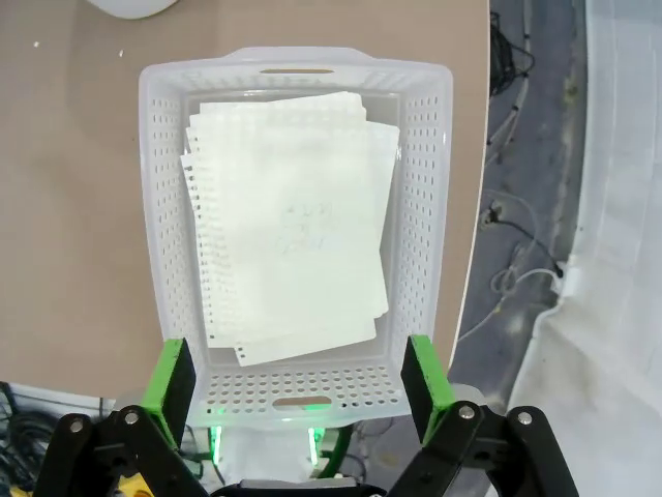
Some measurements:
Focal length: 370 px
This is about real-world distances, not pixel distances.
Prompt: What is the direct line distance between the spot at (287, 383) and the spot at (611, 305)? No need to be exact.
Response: About 129 centimeters.

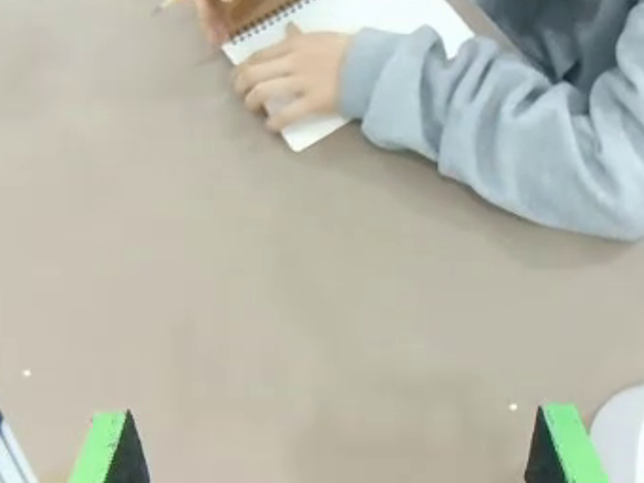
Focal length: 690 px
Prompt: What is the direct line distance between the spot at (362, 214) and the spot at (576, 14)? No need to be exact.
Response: About 32 centimeters.

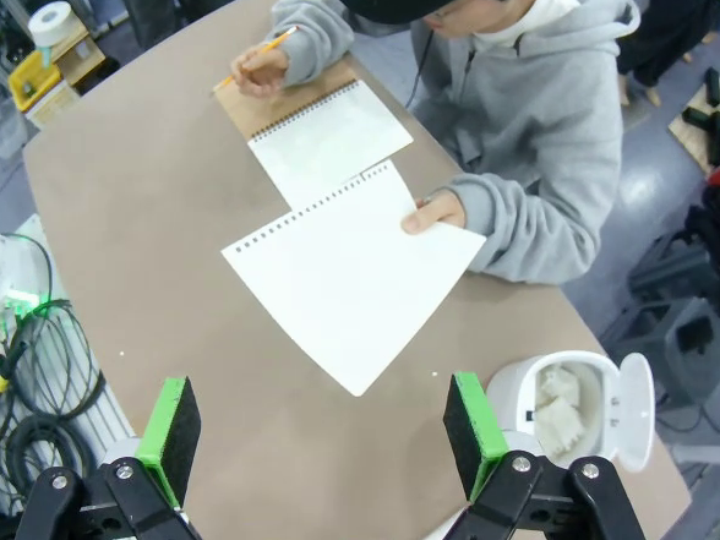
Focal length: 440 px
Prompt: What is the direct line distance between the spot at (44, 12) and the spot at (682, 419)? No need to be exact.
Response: About 312 centimeters.

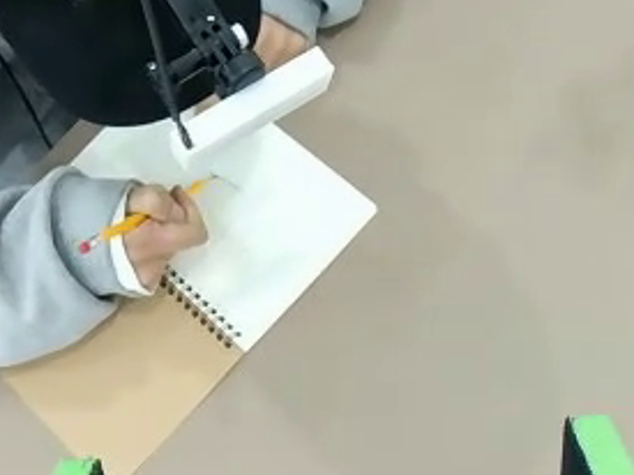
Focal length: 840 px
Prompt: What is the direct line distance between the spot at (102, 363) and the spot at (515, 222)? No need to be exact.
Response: About 31 centimeters.

